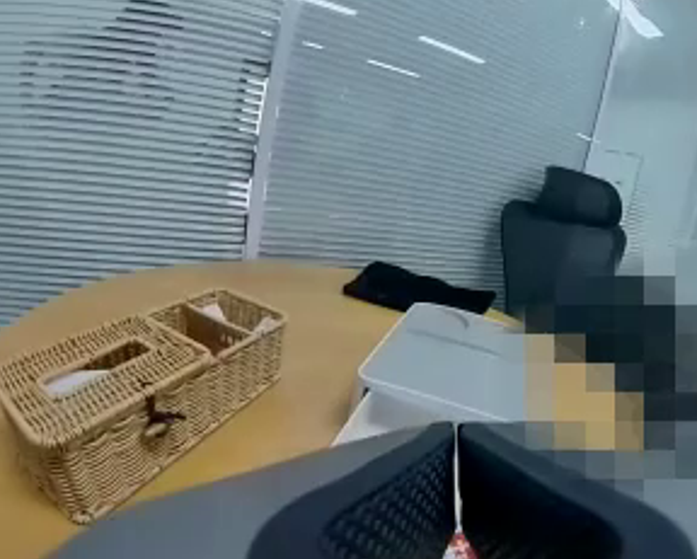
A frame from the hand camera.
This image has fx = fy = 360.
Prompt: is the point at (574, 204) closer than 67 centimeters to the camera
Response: No.

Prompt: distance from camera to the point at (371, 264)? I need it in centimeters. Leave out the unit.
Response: 91.5

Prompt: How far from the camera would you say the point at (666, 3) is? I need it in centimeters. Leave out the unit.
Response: 88.0

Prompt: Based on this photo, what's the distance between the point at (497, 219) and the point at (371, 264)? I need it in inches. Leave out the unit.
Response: 17.4

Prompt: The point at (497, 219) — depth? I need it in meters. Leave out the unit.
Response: 1.043

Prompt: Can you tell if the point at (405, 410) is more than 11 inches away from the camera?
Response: Yes.

